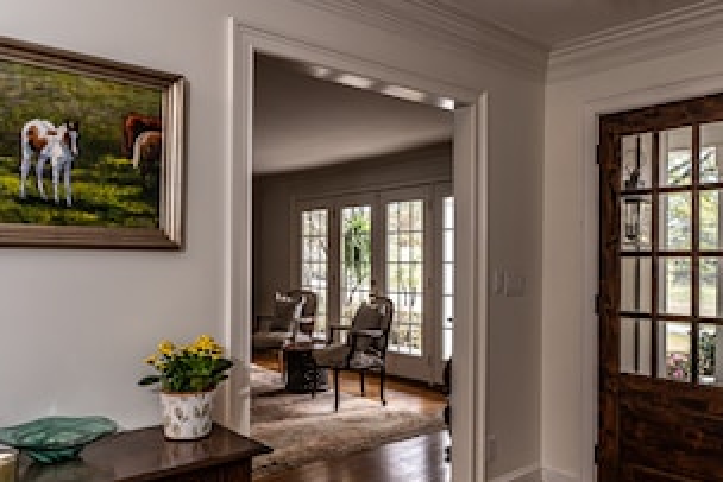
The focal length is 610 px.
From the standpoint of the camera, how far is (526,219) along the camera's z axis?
3386 mm

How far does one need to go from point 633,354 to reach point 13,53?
115 inches

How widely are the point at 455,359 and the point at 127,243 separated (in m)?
1.80

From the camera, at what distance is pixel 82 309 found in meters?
1.96

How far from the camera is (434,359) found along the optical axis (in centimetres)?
656

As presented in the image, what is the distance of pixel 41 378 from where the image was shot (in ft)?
6.18

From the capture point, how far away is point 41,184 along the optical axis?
1.89m

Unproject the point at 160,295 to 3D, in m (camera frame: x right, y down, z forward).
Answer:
(-0.67, 0.19, 2.11)

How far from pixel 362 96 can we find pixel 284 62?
79.8 inches

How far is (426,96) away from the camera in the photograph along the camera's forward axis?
2946 millimetres

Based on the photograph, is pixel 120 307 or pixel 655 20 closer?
pixel 120 307

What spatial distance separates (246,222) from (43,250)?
671 millimetres

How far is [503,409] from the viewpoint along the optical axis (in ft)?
10.7

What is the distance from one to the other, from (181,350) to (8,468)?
2.23 feet

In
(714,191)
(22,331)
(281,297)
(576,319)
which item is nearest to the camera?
(22,331)

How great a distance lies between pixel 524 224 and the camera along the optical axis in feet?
11.1

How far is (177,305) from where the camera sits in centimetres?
214

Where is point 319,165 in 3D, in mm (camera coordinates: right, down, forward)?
(-488, -936, 7735)

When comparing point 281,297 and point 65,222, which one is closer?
point 65,222

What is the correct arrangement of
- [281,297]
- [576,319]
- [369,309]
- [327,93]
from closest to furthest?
[576,319] < [327,93] < [369,309] < [281,297]

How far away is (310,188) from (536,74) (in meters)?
5.08

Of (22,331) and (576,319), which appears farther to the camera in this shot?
(576,319)

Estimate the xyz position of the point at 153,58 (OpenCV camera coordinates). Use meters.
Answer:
(-0.69, -0.61, 2.12)
